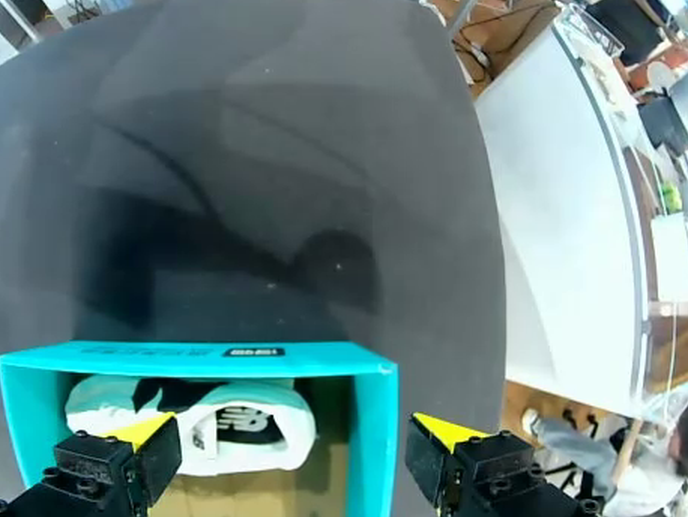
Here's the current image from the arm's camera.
The surface at 167,80: how much farther than the surface at 111,329?
[a] 0.030 m
[b] 0.129 m
[c] 0.062 m
[d] 0.268 m
c
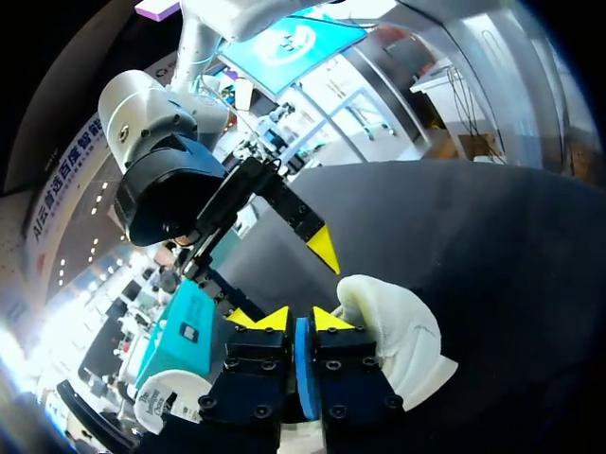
The surface at 286,66: how much farther than the surface at 450,326?
[a] 1.719 m
[b] 0.936 m
[c] 5.798 m
[d] 3.157 m
b
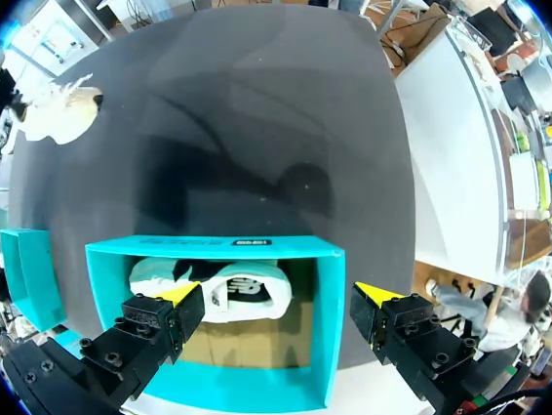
The surface at 335,212: how much farther than the surface at 332,301?
[a] 0.207 m
[b] 0.071 m
[c] 0.121 m
c
